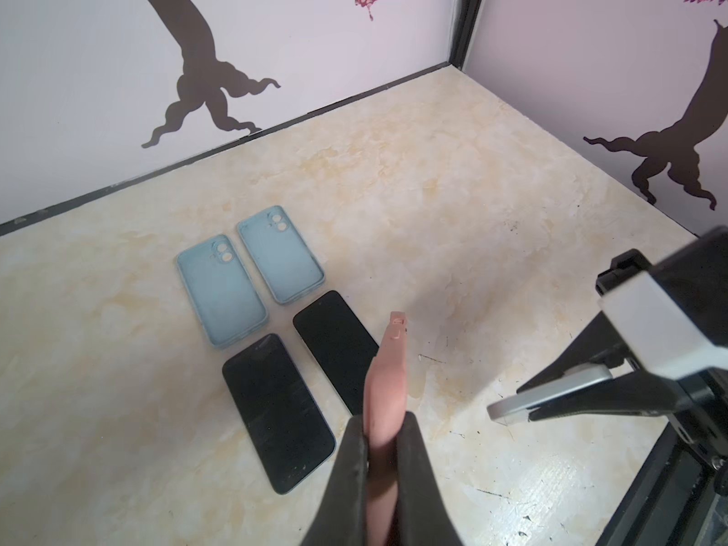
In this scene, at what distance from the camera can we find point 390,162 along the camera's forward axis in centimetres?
55.3

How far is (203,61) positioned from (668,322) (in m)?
0.623

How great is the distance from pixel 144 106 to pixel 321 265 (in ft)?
1.194

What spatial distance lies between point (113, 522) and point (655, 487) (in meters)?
0.548

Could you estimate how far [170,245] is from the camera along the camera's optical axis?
449 millimetres

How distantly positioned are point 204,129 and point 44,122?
0.650 feet

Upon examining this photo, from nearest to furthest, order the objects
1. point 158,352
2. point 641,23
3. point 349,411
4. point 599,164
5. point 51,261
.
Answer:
point 349,411
point 158,352
point 51,261
point 641,23
point 599,164

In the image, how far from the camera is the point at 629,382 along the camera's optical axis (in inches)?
6.30

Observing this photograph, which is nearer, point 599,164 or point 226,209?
point 226,209

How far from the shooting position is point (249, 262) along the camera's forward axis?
0.440m

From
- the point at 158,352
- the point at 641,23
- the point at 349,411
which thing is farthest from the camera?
the point at 641,23

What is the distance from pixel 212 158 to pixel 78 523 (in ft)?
1.535

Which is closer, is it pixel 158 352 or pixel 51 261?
pixel 158 352

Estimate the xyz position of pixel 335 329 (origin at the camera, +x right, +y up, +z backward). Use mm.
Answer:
(-35, -65, -389)

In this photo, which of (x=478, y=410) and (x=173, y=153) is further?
(x=173, y=153)

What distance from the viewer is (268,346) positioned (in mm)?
374

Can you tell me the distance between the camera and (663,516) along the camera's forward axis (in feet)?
1.031

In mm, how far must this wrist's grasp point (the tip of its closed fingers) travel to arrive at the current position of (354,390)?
272

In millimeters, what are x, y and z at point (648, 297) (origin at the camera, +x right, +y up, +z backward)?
(104, -8, -107)

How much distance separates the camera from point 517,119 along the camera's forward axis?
25.11 inches

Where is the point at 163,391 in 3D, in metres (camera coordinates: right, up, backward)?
(-0.223, -0.123, -0.356)

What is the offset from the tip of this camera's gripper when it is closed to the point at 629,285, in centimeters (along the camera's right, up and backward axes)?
(9.8, 4.2, -1.6)

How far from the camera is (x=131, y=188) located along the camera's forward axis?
1.625ft

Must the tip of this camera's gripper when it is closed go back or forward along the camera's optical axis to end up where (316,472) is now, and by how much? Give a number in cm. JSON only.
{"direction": "forward", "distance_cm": 22.8}

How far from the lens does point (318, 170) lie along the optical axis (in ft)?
1.757

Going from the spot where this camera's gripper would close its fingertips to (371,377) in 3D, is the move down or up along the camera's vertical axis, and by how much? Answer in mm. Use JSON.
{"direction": "up", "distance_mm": 19}

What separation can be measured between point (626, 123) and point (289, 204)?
66.2 cm
